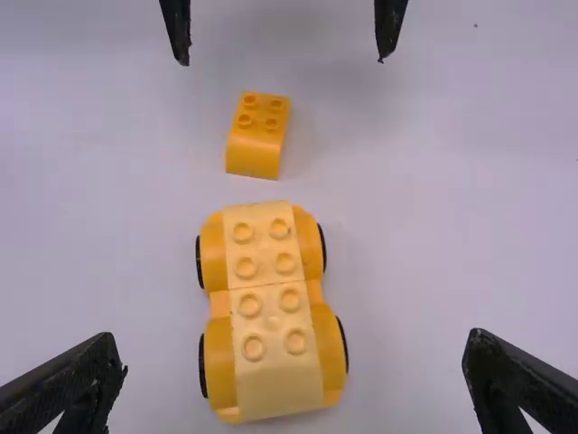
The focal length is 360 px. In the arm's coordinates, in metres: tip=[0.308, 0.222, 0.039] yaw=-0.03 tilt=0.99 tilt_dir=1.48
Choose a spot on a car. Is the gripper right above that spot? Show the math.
Car: at (271, 311)
Spot straight below the gripper: (283, 374)
Error right in the picture: about -0.006 m
Error up in the picture: about 0.023 m
Picture right, in the arm's axes = (cos(yaw), sin(yaw)) = (cos(-0.03), sin(-0.03)) = (1.000, -0.030)
Picture up, in the arm's axes = (-sin(yaw), cos(yaw)) = (0.030, 1.000)
Move = error right * picture right + error up * picture up = -0.006 * (1.000, -0.030) + 0.023 * (0.030, 1.000) = (-0.005, 0.023) m
Goal = tip + move = (0.308, 0.222) + (-0.005, 0.023) = (0.303, 0.245) m
Distance to move = sqrt((-0.005)^2 + 0.023^2) = 0.024 m
Lined up (within 0.02 m)? 0.024 >= 0.02, so no
